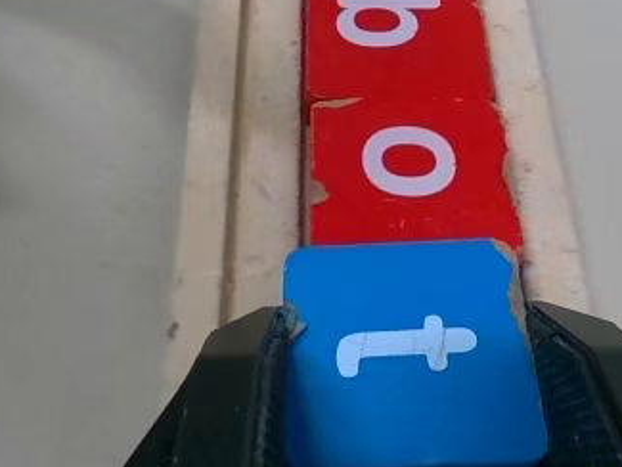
[request] Can the camera see the wooden tray right now? Reply YES or NO.
[reply] YES
[request] i need the depth for the surface at column 395, row 100
No need to be exact. Answer in a sentence.
[reply] Its depth is about 12 cm.
